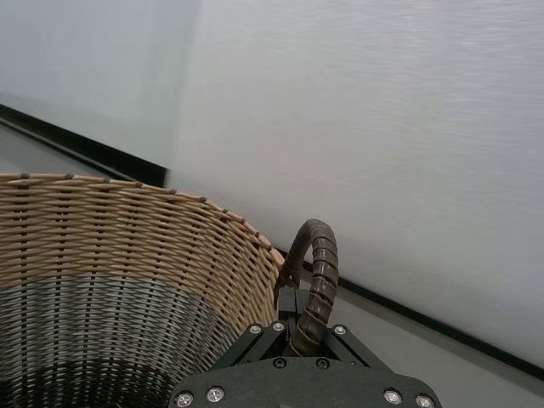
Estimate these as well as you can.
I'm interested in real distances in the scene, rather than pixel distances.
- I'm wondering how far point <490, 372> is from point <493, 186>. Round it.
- Approximately 10 inches.
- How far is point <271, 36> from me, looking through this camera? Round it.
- Roughly 18 inches from the viewpoint.
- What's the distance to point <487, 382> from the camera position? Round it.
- 18 inches or so.
